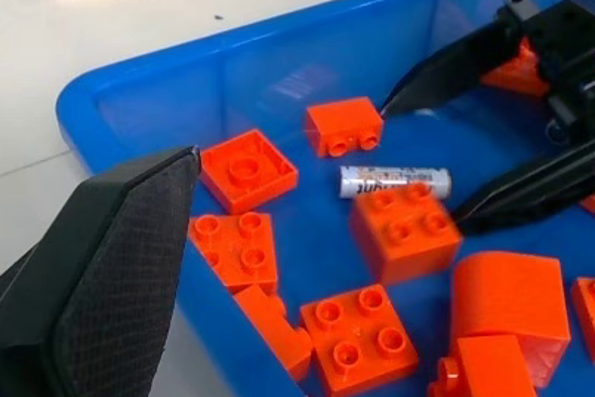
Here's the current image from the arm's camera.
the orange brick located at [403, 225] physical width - 0.033 m
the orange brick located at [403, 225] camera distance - 0.206 m
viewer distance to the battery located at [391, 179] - 0.231 m
